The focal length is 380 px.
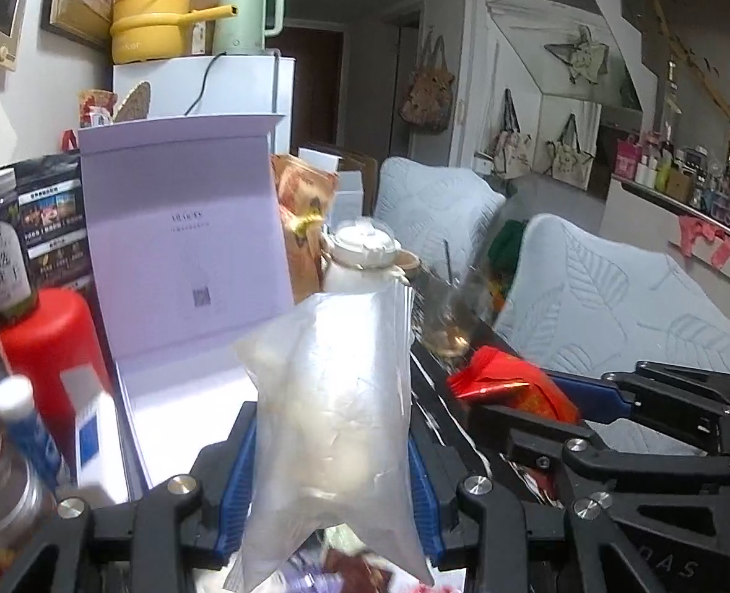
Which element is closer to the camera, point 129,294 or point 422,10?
point 129,294

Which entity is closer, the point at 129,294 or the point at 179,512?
the point at 179,512

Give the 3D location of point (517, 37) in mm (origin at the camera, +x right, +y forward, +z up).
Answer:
(947, 1737, 1530)

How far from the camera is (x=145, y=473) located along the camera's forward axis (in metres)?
0.225

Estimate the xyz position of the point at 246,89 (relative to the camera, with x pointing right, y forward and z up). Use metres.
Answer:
(-0.306, 0.889, 0.569)

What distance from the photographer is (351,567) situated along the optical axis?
20.2 centimetres

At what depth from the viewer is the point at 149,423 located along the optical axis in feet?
1.062

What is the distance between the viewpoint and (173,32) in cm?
71.6

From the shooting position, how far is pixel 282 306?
1.443 ft

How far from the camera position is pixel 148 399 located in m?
0.350

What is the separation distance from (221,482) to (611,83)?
10.298 feet

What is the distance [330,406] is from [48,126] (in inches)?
33.41

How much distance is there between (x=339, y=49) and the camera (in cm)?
331.3

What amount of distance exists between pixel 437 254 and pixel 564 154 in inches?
79.75

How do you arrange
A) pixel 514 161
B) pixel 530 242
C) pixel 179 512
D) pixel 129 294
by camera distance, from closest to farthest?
pixel 179 512
pixel 129 294
pixel 530 242
pixel 514 161

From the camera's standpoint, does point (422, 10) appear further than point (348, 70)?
No

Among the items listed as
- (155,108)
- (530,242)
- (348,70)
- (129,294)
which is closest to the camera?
(129,294)

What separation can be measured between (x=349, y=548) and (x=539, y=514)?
0.712 feet

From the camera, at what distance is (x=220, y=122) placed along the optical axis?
34.9 centimetres

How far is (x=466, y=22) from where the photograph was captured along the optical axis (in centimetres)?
162.3

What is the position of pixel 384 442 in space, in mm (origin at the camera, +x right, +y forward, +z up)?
(6, 97, -39)

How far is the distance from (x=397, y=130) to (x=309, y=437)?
3.223 metres

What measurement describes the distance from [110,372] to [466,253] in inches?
24.05
